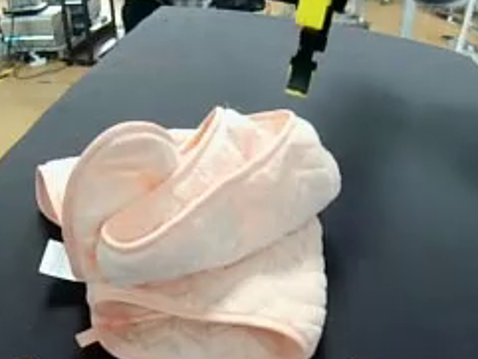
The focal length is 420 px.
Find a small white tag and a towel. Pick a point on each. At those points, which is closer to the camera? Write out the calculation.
Small white tag: at (56, 264), depth ≈ 31.4 cm
Towel: at (193, 235), depth ≈ 23.5 cm
Comparison: 23.5 < 31.4
Answer: towel
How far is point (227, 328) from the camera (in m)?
0.25
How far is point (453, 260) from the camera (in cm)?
31.8
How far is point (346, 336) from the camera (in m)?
0.28
